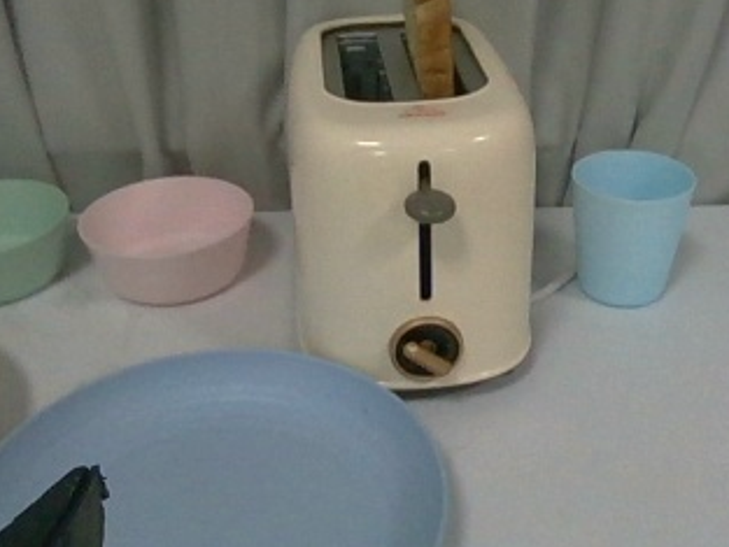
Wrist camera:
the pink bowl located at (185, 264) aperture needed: 113 millimeters
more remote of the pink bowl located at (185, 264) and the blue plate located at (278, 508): the pink bowl
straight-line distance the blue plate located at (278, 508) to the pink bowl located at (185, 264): 205 millimeters
